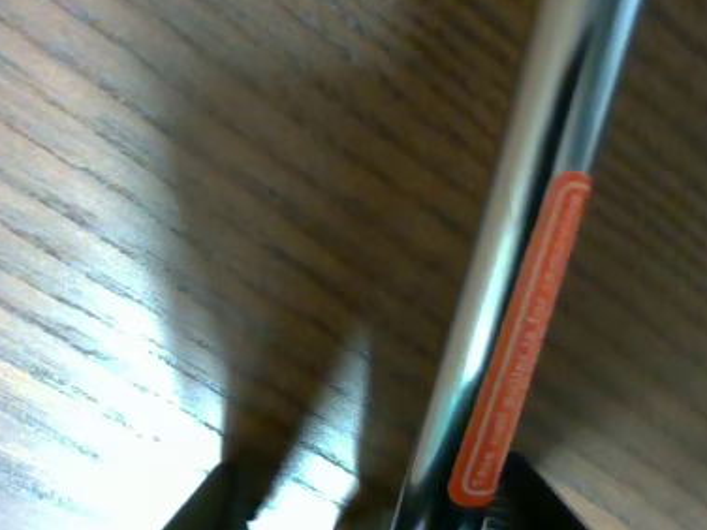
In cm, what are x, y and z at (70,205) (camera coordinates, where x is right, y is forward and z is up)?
(-3.9, 8.6, 0.8)

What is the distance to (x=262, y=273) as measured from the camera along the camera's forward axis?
0.09 meters

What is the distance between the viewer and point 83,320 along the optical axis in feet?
0.30

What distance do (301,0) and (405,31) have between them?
0.01 metres

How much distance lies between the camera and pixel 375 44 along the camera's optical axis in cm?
7.7

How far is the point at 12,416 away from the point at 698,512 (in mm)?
114

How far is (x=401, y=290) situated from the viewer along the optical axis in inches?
3.49

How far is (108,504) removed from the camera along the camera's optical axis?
0.10 m

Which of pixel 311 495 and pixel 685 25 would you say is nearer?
pixel 685 25

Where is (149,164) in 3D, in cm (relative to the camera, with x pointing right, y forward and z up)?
(-2.7, 8.4, 1.4)

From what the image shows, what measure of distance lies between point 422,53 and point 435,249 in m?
0.03

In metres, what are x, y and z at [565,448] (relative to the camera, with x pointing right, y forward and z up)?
(0.034, 0.097, -0.030)

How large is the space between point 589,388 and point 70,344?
3.12 inches

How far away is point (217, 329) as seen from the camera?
0.09 metres

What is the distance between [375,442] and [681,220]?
0.06m

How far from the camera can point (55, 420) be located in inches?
3.89

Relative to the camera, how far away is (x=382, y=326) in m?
0.09

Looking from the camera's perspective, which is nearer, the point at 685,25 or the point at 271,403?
the point at 685,25

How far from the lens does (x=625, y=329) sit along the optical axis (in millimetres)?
89
